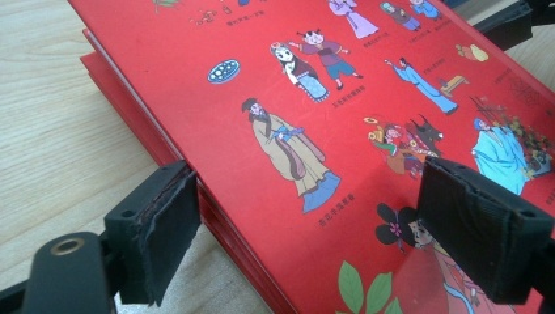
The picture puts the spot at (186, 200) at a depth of 8.1 cm.
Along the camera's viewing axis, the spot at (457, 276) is 8.8 cm out.
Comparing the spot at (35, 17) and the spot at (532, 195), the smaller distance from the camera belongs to the spot at (532, 195).
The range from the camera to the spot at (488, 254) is 6.5 cm.
